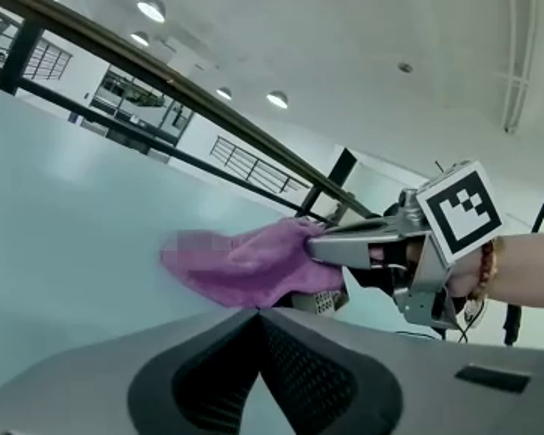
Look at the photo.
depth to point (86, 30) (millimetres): 367
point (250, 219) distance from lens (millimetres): 617
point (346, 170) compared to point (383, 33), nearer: point (383, 33)
